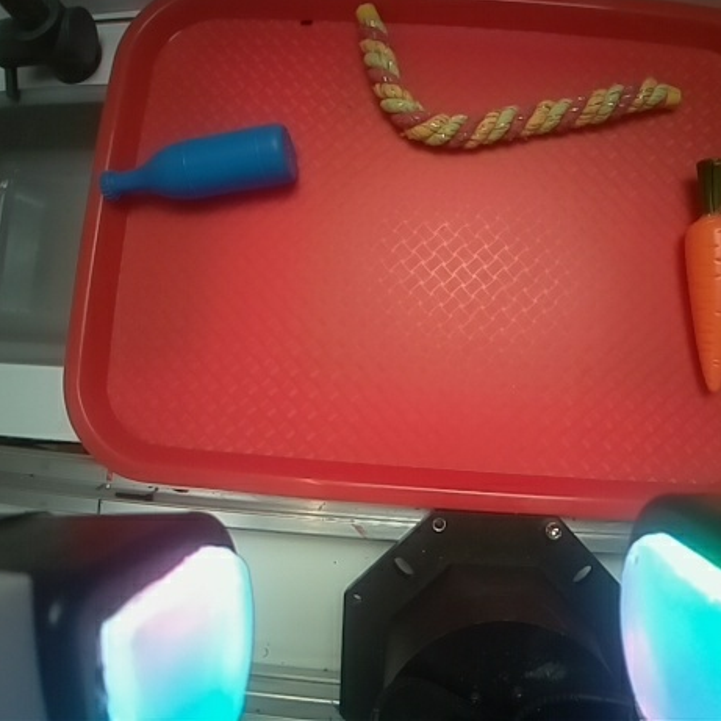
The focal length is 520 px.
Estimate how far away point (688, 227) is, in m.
0.291
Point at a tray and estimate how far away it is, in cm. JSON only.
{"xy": [415, 455], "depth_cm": 29.2}
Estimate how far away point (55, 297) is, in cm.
31.3
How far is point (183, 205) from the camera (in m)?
0.309
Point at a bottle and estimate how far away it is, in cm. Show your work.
Pixel: (204, 165)
Endpoints: (101, 183), (294, 152)
Size in pixels = sqrt((294 - 101)^2 + (183 - 152)^2) = 195 px
Physical size ≈ 11.5 cm
Distance from the camera = focal length * physical size / size in pixels = 520 * 11.5 / 195 = 30.7 cm
